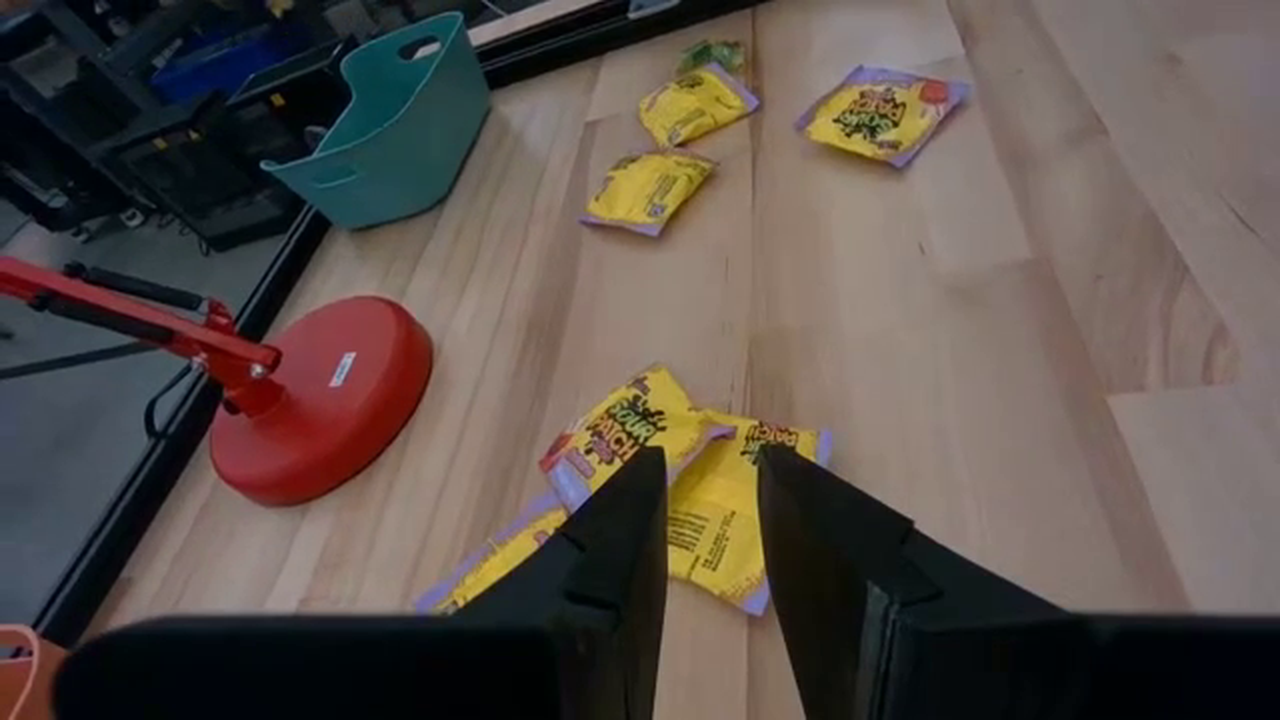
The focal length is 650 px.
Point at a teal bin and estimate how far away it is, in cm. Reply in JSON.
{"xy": [375, 177], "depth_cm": 50.0}
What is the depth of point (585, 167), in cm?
48.8
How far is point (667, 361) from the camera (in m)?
0.339
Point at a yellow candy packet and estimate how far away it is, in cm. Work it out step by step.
Location: (705, 99)
Endpoints: (647, 128), (740, 82)
Size in pixels = √((740 - 647)² + (128 - 82)²) = 104 px
Physical size ≈ 7.5 cm
Depth = focal length × physical size / size in pixels = 650 × 7.5 / 104 = 46.9 cm
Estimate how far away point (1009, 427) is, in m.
0.254
